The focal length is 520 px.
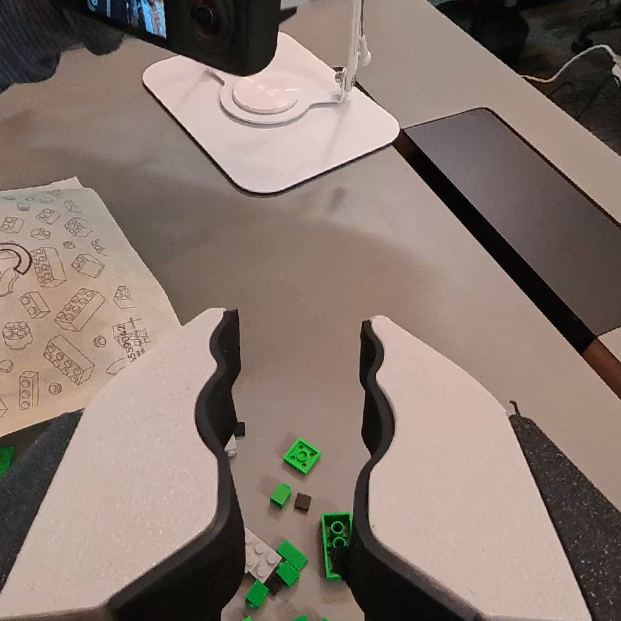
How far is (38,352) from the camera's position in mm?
294

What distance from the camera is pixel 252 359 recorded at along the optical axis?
1.109 feet

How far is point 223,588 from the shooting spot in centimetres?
7.0

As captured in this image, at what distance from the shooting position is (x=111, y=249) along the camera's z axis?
0.342 metres

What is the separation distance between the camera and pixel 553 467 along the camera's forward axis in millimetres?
81

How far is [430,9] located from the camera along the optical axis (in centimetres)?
64.6

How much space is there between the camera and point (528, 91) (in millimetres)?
546

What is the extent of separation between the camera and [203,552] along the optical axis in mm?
66

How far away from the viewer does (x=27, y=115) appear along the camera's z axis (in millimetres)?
491
